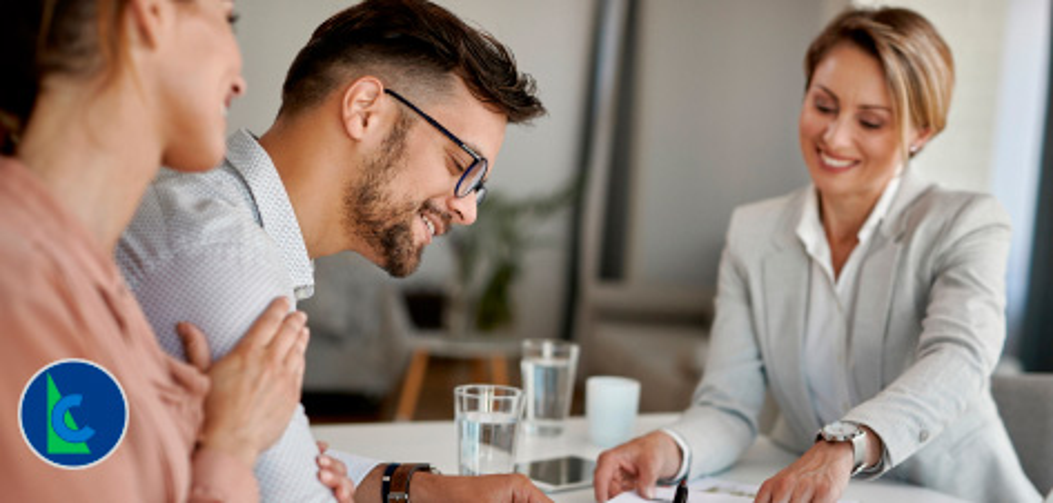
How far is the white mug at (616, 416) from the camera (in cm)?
159.0
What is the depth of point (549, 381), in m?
1.636
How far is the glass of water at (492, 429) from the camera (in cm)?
125.7
